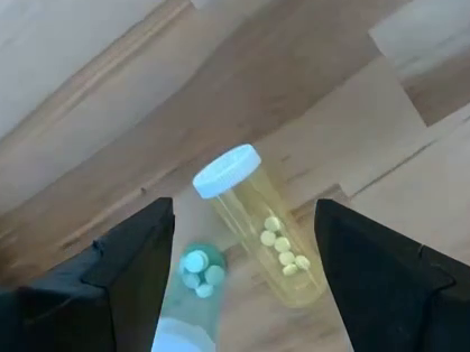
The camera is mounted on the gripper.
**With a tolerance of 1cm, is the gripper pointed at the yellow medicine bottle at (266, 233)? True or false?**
False

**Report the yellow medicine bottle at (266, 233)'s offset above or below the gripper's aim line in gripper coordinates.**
Move 1.1in down.

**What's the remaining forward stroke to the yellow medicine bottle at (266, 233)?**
1.4in in the pointing direction.

